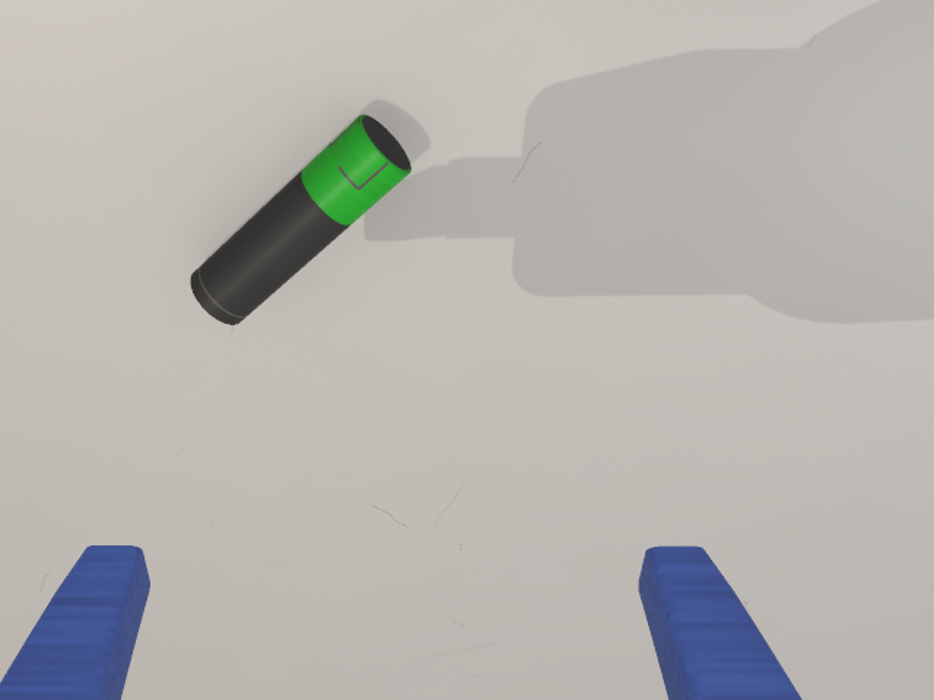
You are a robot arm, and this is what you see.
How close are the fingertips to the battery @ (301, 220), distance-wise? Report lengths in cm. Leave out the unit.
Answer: 7.6
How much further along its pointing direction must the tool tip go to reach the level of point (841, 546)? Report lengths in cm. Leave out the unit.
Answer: 8.8
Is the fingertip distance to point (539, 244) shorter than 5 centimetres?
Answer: no
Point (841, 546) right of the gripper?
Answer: yes
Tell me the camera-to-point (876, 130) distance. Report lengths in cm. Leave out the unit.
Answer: 17.9
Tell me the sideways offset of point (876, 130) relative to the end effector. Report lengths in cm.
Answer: 9.4 right
